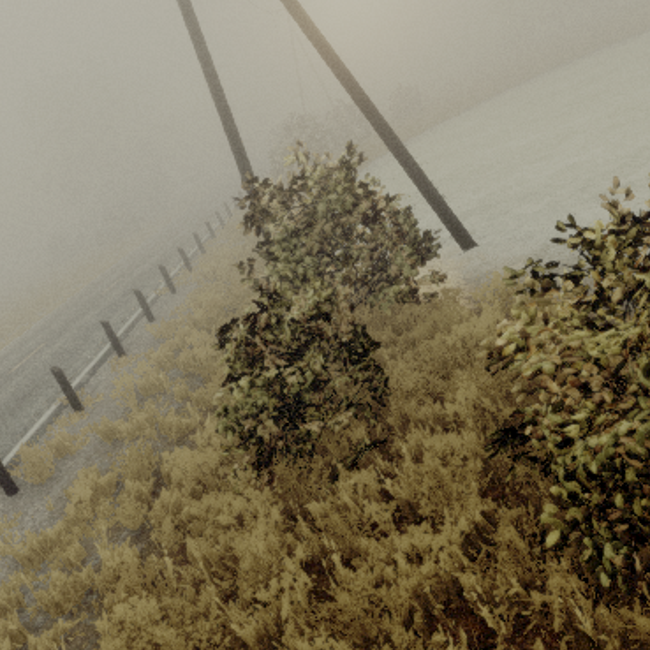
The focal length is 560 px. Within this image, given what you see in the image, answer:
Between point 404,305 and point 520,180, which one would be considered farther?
point 520,180

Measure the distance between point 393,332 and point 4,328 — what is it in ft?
72.9

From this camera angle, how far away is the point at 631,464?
11.8 feet

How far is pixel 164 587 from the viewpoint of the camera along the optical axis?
17.7 ft

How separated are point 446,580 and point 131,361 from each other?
390 inches

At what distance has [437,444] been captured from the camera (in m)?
5.48

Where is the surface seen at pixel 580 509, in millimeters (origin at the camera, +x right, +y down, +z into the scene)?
(1513, 1117, 3749)

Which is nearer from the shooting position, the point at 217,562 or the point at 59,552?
the point at 217,562

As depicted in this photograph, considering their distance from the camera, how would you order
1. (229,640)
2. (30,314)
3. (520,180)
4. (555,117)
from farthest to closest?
(30,314), (555,117), (520,180), (229,640)

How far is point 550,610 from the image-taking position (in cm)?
378

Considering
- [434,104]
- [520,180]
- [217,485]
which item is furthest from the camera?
[434,104]

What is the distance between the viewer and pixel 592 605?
3.85 m

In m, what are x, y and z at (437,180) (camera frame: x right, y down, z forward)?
(3.69, -4.95, 19.83)

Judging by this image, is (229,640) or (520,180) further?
(520,180)

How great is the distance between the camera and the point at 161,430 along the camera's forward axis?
852cm

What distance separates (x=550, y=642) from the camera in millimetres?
3985

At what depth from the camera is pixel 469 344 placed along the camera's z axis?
7198mm
